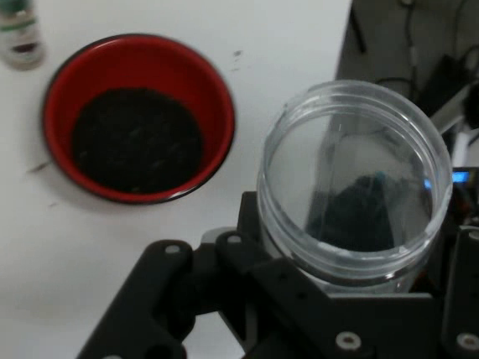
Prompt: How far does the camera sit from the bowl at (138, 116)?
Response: ~44.0 centimeters

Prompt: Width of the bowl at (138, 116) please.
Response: ~14.9 centimeters

